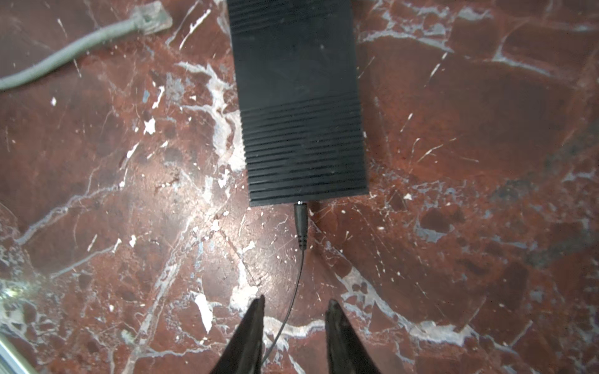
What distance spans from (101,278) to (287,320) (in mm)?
149

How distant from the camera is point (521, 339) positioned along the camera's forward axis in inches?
5.12

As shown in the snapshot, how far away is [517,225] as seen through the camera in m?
0.127

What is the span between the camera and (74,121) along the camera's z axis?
6.35 inches

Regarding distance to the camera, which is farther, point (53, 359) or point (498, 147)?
point (53, 359)

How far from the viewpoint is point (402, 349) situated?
140mm

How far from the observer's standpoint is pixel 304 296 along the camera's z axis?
146 millimetres

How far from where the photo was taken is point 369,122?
0.440ft

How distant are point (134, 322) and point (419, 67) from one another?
0.864 ft

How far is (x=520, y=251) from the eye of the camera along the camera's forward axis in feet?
0.418

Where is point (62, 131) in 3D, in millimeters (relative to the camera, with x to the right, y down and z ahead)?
(-178, -41, 163)

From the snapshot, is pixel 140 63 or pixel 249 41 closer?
pixel 249 41

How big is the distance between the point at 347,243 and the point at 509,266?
3.84 inches

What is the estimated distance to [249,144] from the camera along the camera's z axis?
0.118m

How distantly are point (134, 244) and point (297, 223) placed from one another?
0.129 metres

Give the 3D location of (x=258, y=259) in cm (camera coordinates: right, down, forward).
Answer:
(-2.3, 4.7, 14.9)

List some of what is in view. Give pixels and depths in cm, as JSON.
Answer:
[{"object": "switch", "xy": [298, 97], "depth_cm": 11.3}, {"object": "plug", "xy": [300, 223], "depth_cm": 12.7}]
